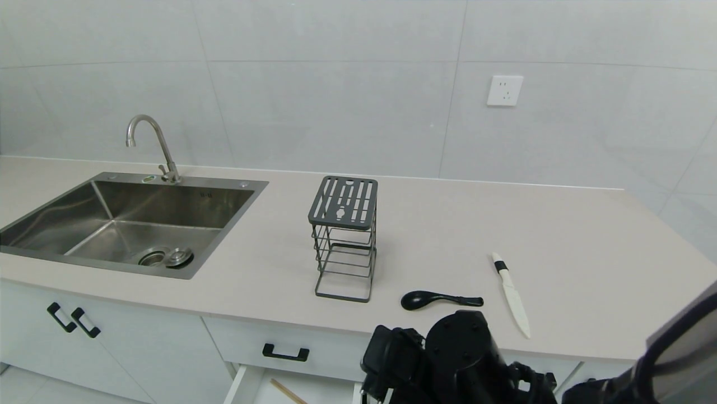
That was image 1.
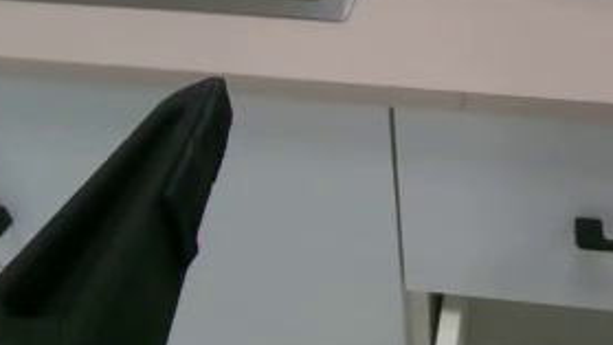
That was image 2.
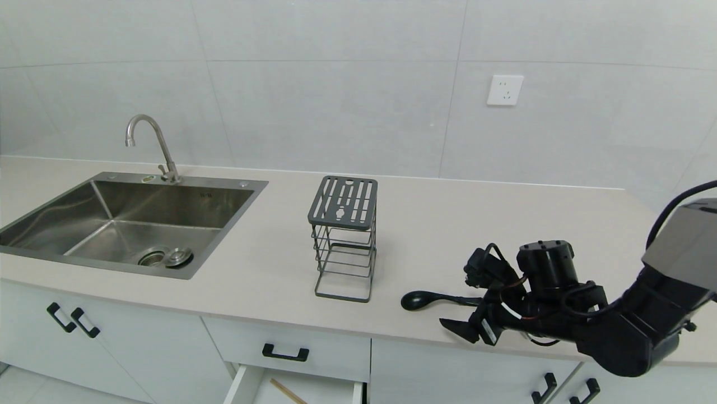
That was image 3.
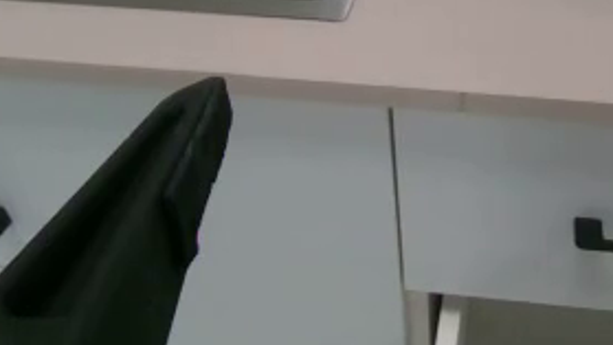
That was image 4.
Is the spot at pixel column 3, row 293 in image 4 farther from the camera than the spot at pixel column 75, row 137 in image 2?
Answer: No.
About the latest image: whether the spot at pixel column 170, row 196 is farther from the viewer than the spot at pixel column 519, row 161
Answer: No.
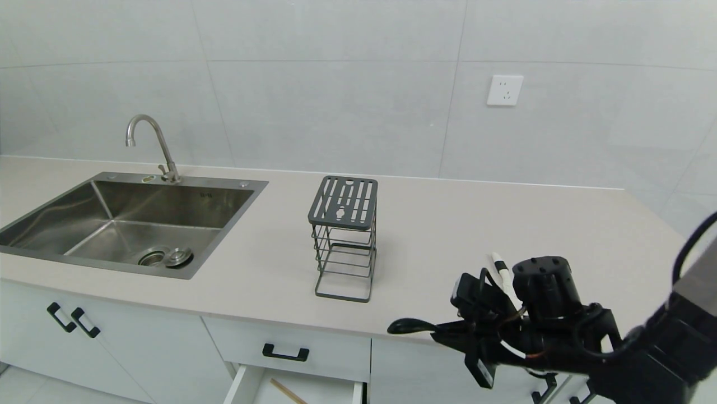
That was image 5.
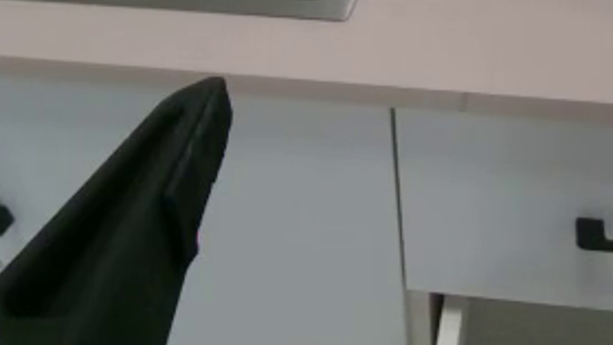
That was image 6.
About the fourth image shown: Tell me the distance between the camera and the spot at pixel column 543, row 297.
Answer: About 22.4 in.
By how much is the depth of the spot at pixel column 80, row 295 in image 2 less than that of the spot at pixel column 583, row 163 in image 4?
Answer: 14.7 in.
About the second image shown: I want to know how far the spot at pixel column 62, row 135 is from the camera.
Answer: About 22.8 in.
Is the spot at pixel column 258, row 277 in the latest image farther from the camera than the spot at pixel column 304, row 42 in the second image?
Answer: Yes.
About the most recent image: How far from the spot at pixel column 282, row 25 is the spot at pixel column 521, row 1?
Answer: About 6.8 in.
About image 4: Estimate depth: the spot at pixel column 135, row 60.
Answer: About 19.5 in.
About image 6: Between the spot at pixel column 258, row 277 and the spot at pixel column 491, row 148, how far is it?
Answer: About 10.2 in.
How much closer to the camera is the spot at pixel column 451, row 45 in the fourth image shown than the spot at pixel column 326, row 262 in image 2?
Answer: 5.4 in.
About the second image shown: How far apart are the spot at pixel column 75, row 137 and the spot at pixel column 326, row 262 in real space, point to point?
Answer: About 8.3 in.
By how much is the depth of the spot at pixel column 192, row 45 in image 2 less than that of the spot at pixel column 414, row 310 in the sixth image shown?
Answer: 5.0 in.
